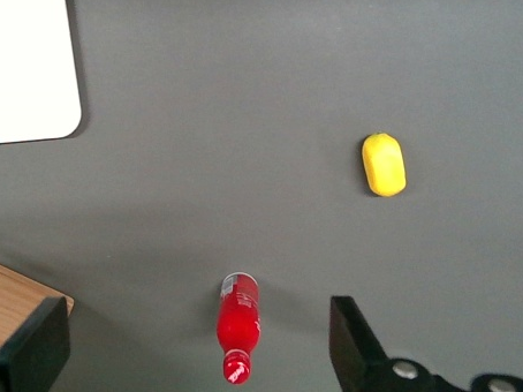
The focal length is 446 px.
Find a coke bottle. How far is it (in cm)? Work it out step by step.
Position in the image: (238, 324)
Edges: (217, 328), (261, 328)
Size in pixels = 261 - 217 = 44 px
Real size ≈ 5.1 cm
Depth = focal length · real size / size in pixels = 446 · 5.1 / 44 = 51.7 cm
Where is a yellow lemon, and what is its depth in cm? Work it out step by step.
Position in the image: (383, 164)
Edges: (377, 133), (389, 196)
Size in pixels = √((389 - 377)² + (196 - 133)²) = 64 px
Real size ≈ 8.1 cm
Depth = focal length · real size / size in pixels = 446 · 8.1 / 64 = 56.4 cm
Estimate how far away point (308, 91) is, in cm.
57.9
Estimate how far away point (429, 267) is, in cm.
61.2
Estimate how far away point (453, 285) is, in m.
0.61
